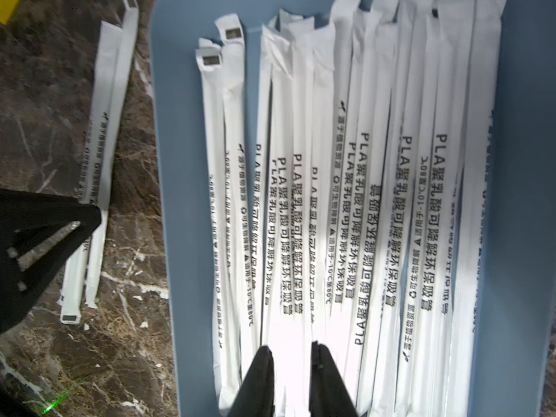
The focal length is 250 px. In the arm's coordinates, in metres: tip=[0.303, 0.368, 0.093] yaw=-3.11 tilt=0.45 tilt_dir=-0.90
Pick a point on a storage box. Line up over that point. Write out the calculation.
Storage box: pixel (548, 14)
Going straight down, the gripper lands at: (320, 286)
Offset right in the picture ≈ 0.095 m
Offset up in the picture ≈ 0.125 m
Picture right, in the arm's axes = (cos(yaw), sin(yaw)) = (cos(-3.11), sin(-3.11)) = (-1.000, -0.032)
Picture up, in the arm's axes = (-sin(yaw), cos(yaw)) = (0.032, -1.000)
Move = offset right * picture right + offset up * picture up = 0.095 * (-1.000, -0.032) + 0.125 * (0.032, -1.000) = (-0.091, -0.128) m
Target = tip + move = (0.303, 0.368) + (-0.091, -0.128) = (0.212, 0.240) m
Distance to move = sqrt((-0.091)^2 + (-0.128)^2) = 0.157 m
Lined up before moving (within 0.02 m)? 0.157 >= 0.02, so no
